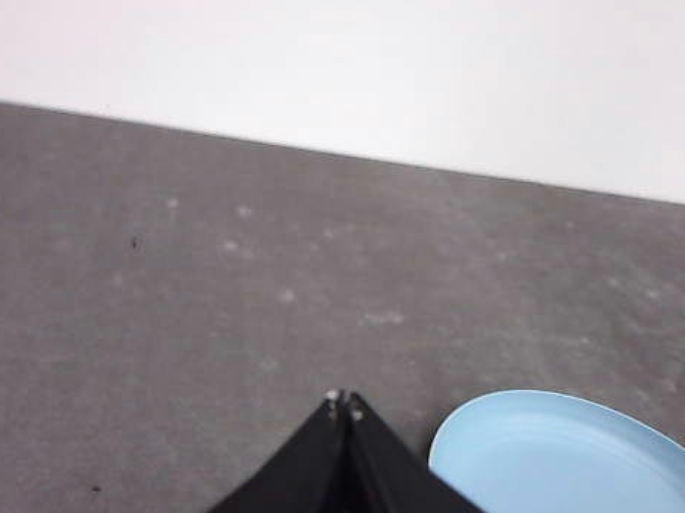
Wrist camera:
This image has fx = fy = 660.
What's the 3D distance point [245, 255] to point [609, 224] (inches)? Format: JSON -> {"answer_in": 19.3}
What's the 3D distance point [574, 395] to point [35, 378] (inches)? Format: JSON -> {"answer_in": 14.2}
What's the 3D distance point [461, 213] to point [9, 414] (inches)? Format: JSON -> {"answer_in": 20.4}
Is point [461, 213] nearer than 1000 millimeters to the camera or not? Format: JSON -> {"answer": true}
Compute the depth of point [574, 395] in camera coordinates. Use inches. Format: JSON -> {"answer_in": 19.1}
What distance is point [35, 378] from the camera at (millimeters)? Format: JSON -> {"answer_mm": 369}
